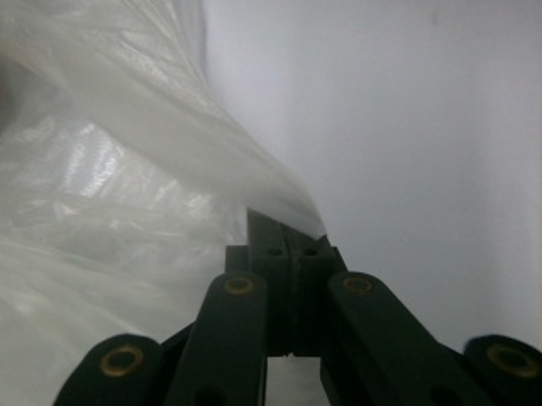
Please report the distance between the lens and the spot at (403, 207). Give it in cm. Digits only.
15.4
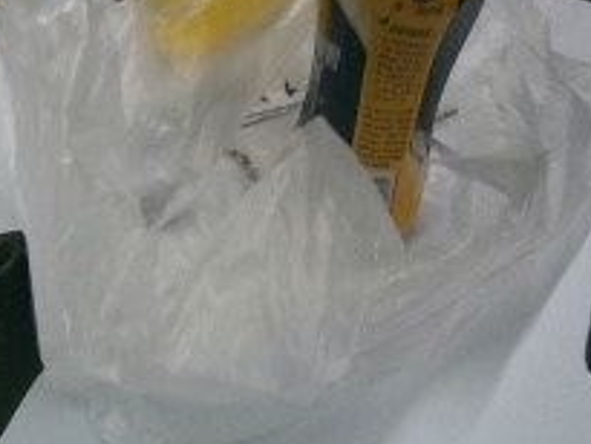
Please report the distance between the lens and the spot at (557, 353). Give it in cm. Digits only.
24.0
